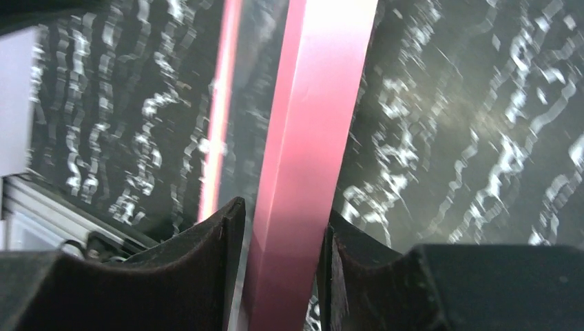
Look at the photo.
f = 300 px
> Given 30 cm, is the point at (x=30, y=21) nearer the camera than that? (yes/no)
yes
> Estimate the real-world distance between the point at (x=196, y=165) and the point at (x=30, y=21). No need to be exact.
29 cm
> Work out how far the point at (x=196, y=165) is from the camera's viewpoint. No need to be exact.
43 cm
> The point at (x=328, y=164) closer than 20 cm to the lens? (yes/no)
yes
